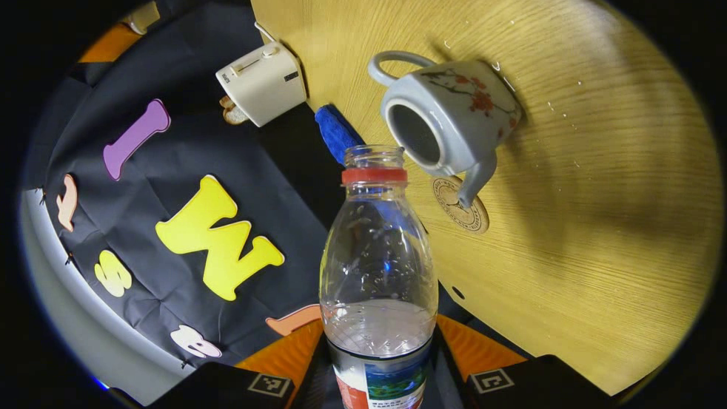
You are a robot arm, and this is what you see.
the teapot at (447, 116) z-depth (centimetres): 10
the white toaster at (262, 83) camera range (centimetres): 37
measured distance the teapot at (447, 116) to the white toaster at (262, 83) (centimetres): 42
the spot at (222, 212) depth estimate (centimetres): 57
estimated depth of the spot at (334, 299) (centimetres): 9
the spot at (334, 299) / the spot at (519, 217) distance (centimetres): 21
